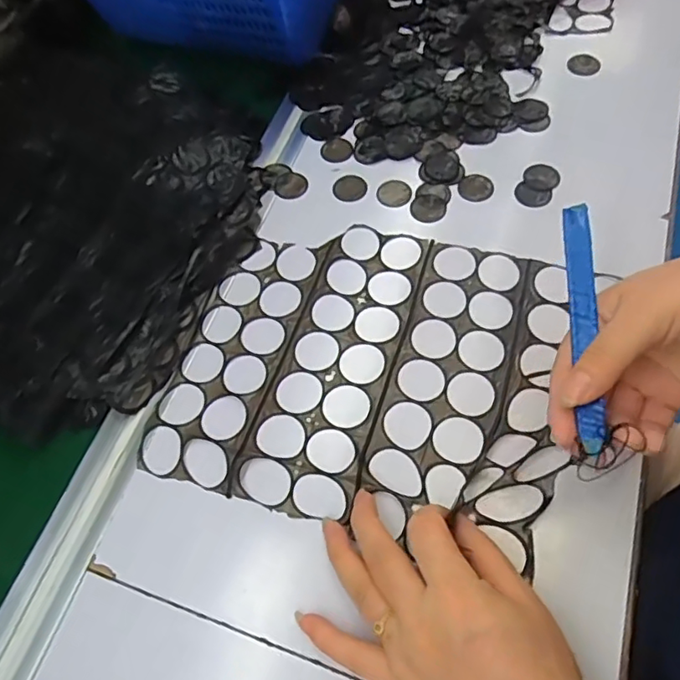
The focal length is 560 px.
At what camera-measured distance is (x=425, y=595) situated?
0.889ft

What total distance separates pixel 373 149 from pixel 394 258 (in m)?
0.112

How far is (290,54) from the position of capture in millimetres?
520

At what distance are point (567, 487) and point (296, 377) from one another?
18.4 cm

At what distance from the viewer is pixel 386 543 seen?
0.301m

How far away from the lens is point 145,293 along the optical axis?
39.5 centimetres

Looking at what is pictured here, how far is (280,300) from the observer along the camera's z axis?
0.415 metres

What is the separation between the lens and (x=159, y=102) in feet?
1.530

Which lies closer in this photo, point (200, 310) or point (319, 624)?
point (319, 624)

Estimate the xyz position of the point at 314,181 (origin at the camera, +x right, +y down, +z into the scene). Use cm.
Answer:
(-2.1, -13.2, 46.8)

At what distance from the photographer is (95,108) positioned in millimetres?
473

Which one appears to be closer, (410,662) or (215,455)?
(410,662)

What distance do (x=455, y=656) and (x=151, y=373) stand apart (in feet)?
0.835

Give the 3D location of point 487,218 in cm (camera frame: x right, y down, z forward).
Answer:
(11.5, -9.5, 43.7)

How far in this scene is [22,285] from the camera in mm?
407

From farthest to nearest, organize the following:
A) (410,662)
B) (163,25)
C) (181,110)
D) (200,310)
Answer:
(163,25), (181,110), (200,310), (410,662)

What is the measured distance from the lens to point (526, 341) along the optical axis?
38.4 centimetres

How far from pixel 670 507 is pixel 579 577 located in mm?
101

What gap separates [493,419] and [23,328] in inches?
12.77

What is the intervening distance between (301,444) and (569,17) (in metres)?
0.478

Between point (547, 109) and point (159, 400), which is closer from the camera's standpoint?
point (159, 400)

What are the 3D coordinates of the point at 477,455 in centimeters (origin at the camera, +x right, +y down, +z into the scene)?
(8.6, 7.1, 34.9)

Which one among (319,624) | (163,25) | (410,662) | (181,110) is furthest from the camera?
(163,25)
